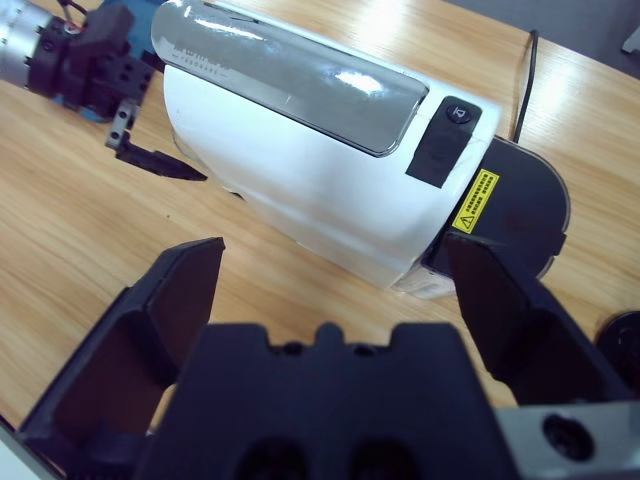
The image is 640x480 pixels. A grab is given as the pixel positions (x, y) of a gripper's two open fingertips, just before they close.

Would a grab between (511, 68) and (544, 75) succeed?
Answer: Yes

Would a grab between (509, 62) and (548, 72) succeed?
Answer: Yes

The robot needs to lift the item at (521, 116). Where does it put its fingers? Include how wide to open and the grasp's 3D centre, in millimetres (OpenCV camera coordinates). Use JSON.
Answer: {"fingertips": [[517, 77], [537, 81]], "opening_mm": 27, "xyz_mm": [264, -232, 389]}

